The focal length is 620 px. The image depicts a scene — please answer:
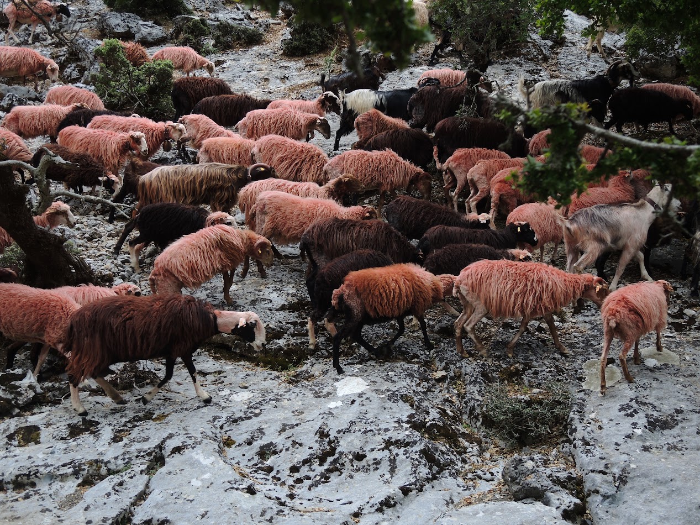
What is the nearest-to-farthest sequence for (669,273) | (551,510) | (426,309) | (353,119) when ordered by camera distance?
(551,510), (426,309), (669,273), (353,119)

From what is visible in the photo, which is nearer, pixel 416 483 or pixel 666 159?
pixel 666 159

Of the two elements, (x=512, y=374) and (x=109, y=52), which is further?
(x=109, y=52)

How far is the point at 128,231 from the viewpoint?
8.93 meters

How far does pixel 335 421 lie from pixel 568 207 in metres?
5.07

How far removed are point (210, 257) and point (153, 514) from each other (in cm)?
367

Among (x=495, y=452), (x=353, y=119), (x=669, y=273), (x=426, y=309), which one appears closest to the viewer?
(x=495, y=452)

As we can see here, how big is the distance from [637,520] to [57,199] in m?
9.56

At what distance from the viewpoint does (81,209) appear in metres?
10.4

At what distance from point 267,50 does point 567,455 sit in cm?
1639

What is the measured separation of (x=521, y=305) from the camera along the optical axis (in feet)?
21.8

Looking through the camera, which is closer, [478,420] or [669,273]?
[478,420]

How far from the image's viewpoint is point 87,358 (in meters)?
5.87

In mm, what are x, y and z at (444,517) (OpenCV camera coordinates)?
(682, 1841, 4457)

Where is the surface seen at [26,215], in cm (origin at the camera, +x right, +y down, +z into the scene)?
(-381, -56, 727)

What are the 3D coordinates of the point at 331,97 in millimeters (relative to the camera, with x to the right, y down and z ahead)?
(-411, -3608, 13508)

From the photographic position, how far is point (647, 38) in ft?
47.5

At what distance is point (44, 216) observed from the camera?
29.7 ft

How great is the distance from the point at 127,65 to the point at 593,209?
11.7 m

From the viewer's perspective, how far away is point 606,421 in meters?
5.50

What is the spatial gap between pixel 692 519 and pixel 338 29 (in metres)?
17.9

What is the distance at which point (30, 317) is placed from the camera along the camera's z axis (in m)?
6.18

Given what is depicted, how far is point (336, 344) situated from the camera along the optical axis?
653 cm
